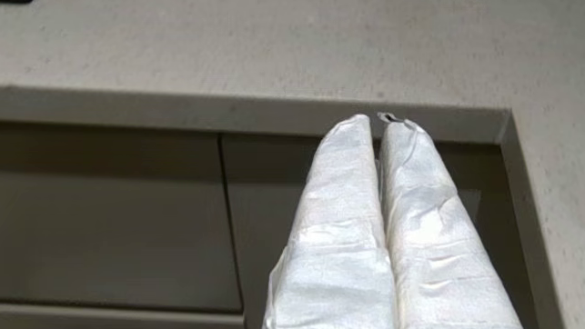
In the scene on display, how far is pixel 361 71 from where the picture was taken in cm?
44.5

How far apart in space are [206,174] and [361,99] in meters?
0.163

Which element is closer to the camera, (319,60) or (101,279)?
(319,60)

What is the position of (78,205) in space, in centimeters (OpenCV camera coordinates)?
(-20.6, 4.0, 57.4)

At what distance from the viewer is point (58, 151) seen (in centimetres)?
50.4

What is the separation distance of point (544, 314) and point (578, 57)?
223mm

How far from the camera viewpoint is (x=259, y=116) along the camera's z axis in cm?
43.9

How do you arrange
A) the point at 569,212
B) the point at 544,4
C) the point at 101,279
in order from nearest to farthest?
the point at 569,212 → the point at 544,4 → the point at 101,279

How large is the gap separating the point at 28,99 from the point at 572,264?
0.397m

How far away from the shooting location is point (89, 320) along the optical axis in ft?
2.447

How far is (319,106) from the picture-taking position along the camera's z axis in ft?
1.414

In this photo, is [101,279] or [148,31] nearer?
[148,31]

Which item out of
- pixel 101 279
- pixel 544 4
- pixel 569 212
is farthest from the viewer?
pixel 101 279

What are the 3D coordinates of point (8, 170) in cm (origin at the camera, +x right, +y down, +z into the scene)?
(-25.4, 0.5, 53.2)

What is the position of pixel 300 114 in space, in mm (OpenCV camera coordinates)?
(6, -37, 436)

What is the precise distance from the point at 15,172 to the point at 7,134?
2.17 inches

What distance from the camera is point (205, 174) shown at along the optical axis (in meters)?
0.515

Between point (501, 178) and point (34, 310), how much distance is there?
593mm

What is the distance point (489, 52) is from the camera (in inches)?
17.90

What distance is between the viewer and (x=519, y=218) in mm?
385

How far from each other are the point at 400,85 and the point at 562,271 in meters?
0.175

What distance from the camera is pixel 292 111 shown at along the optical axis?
0.435 meters
